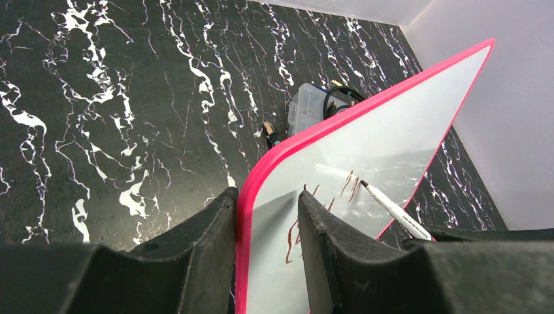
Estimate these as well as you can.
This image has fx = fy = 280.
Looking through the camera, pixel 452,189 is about 67.2 cm away.
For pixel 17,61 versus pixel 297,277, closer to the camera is pixel 297,277.
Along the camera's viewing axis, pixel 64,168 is 30.3 cm out.
